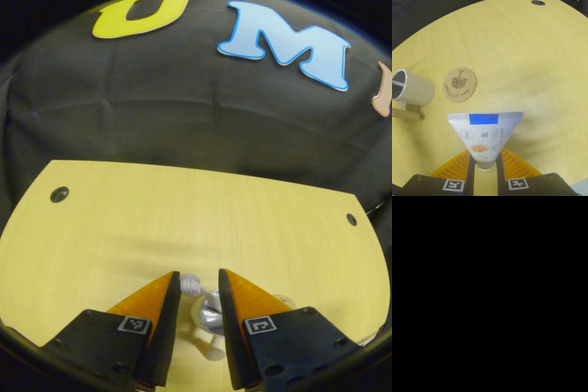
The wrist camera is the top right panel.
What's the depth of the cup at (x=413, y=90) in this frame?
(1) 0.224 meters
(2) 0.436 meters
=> 1
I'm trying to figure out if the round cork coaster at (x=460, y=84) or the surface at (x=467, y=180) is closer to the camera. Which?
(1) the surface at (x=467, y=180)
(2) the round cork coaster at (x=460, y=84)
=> 1
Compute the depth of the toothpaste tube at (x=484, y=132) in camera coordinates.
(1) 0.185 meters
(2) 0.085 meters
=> 2
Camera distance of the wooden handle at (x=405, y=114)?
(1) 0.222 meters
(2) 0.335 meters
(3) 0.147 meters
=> 1
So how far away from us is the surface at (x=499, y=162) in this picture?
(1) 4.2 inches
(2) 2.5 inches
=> 1
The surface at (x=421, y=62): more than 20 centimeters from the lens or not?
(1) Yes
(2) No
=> 1
